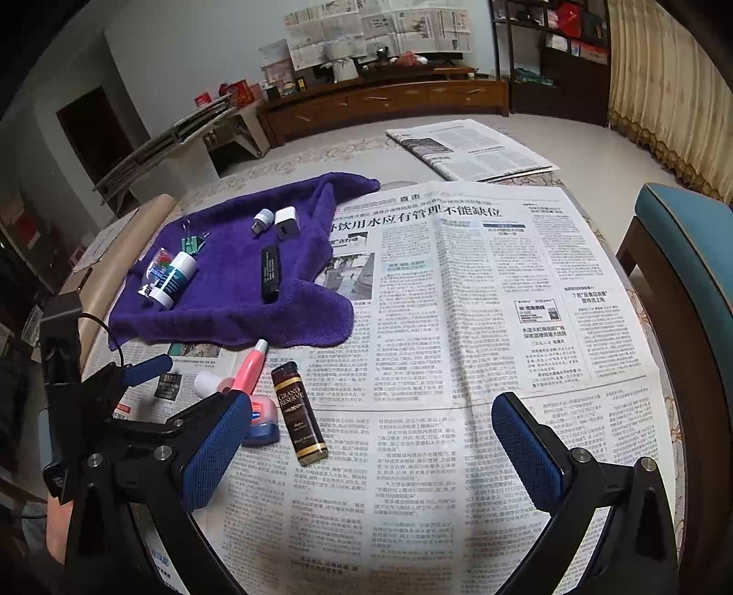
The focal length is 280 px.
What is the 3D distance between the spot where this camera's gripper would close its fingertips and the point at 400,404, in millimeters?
62

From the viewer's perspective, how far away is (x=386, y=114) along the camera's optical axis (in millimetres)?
1617

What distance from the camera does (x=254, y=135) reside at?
5.337 feet

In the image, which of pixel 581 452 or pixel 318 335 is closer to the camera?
pixel 581 452

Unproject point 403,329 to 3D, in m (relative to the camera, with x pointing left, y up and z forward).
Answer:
(-0.025, -0.013, 0.217)

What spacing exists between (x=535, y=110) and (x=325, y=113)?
158.5 cm

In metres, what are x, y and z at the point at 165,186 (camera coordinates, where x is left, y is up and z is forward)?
(1.175, 0.723, 1.170)

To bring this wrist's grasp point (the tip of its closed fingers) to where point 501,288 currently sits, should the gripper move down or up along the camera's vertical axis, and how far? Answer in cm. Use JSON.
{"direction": "up", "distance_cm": 5.7}

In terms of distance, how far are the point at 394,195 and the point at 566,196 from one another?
22.7cm

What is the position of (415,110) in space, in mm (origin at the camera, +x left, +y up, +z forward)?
(-305, 1402, 1580)

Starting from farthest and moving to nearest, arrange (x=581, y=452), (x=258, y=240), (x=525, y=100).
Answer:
(x=525, y=100) > (x=258, y=240) > (x=581, y=452)

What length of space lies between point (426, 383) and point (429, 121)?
1.912 m

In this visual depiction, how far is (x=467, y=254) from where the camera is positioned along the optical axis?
0.245m

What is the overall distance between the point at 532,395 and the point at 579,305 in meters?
0.097

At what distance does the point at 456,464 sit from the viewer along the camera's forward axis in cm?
15.1

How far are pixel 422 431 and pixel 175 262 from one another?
335 mm

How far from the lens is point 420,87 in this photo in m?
1.429

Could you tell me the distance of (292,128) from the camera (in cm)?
169.0

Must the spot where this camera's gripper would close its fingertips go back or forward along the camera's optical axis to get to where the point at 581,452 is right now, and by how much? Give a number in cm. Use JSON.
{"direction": "back", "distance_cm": 6.8}

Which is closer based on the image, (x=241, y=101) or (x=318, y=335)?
(x=318, y=335)

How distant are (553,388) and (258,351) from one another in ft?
0.737

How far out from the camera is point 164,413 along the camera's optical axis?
0.210m

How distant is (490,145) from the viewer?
0.376 metres

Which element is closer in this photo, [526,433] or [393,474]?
[526,433]

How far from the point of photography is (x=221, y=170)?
71.29 inches

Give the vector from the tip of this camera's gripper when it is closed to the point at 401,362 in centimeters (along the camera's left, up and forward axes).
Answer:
(-2.0, 0.1, 7.2)

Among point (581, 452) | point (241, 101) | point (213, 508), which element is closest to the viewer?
point (581, 452)
